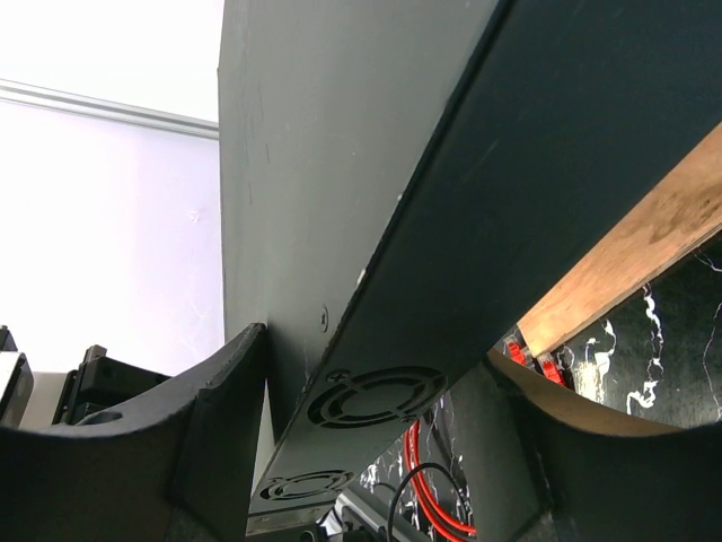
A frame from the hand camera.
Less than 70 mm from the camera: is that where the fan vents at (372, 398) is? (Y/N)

N

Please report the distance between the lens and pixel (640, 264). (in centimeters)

34 cm

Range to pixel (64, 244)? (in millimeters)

823 mm

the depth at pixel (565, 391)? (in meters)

0.09 m

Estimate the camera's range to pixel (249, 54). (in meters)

0.23 m

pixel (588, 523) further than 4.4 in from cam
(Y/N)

N

